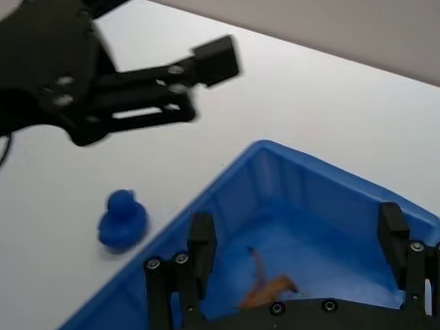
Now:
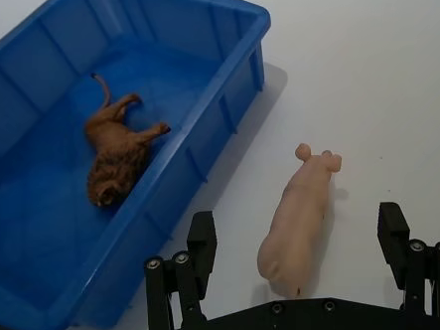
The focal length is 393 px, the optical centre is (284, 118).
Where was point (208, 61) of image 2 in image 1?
[358, 243]
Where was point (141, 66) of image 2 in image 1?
[290, 237]
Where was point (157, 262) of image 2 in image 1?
on the gripper
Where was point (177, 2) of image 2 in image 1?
[343, 191]
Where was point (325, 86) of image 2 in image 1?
out of view
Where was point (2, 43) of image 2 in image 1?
[181, 218]
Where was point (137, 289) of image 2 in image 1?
out of view
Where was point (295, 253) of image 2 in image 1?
out of view
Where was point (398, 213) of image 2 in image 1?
on the gripper
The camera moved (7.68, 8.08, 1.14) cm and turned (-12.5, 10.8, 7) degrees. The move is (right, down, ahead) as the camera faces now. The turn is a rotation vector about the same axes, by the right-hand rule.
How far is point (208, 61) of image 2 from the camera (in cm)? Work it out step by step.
Same point in image 1: (358, 243)
Lens distortion: small
Corrected for the turn = (358, 243) rotated by (12.5, -10.8, -7) degrees = (290, 147)
Shift in y = 147 - 61 = 86 px
Pixels from centre = 147 - 118 = 29 px
Depth = (focal length × move down - pixels from centre × move ahead) / shift = (393 × 8.08 - 29 × 1.14) / 86 = (3175.44 - 33.06) / 86 = 3142.38 / 86 = 36.5 cm
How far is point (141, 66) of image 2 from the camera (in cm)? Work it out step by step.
Same point in image 1: (290, 237)
Lens distortion: small
Corrected for the turn = (290, 237) rotated by (12.5, -10.8, -7) degrees = (225, 152)
Shift in y = 152 - 66 = 86 px
Pixels from centre = 152 - 118 = 34 px
Depth = (focal length × move down - pixels from centre × move ahead) / shift = (393 × 8.08 - 34 × 1.14) / 86 = (3175.44 - 38.76) / 86 = 3136.68 / 86 = 36.5 cm
